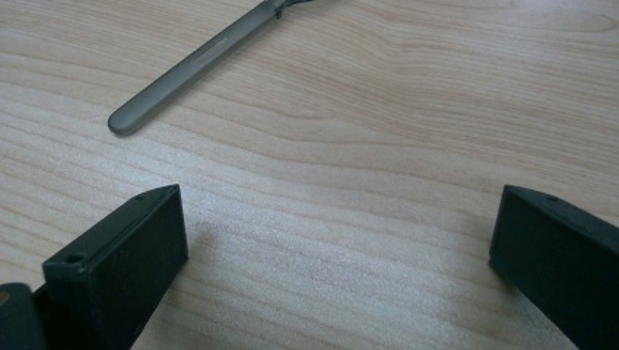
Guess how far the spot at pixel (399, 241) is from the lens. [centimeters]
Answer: The depth is 9.9 centimeters.
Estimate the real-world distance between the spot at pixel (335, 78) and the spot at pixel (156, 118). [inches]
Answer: It comes to 2.8 inches.
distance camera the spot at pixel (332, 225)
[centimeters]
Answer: Around 10.1 centimeters.
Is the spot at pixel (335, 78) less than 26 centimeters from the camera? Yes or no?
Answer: yes
